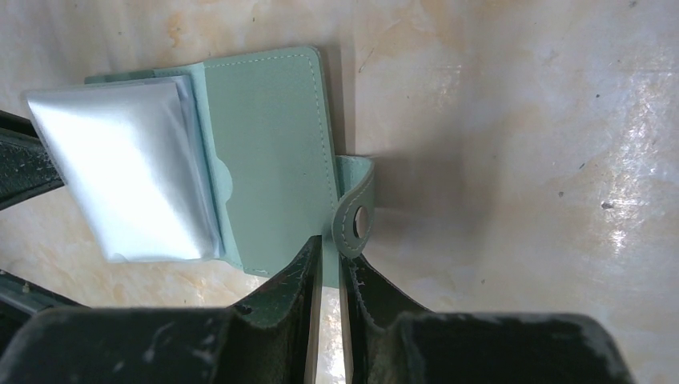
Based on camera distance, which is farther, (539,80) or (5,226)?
(5,226)

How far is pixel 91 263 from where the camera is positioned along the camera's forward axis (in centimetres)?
27.5

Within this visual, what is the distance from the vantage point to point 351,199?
12.8 centimetres

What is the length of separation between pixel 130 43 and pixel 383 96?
5.57 inches

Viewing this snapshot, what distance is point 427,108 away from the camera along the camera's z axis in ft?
0.399

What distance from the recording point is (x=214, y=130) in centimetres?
16.1

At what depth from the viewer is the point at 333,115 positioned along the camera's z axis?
0.139m

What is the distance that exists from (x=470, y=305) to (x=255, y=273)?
0.105 m

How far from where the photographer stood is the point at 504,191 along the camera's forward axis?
119mm

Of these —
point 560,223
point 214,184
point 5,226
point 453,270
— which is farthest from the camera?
point 5,226

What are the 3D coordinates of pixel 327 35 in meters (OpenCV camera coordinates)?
(-0.005, -0.060, 0.130)

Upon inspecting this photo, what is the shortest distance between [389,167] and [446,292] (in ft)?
0.184

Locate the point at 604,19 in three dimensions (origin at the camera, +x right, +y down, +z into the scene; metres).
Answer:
(0.072, -0.048, 0.093)

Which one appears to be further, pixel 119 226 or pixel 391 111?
pixel 119 226

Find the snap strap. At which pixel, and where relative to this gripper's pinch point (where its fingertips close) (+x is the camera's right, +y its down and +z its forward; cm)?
(356, 218), offset (1.1, -1.1, -1.1)

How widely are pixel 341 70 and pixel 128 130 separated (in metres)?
0.106

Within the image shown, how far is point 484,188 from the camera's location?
0.399ft

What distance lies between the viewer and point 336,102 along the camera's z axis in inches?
5.37
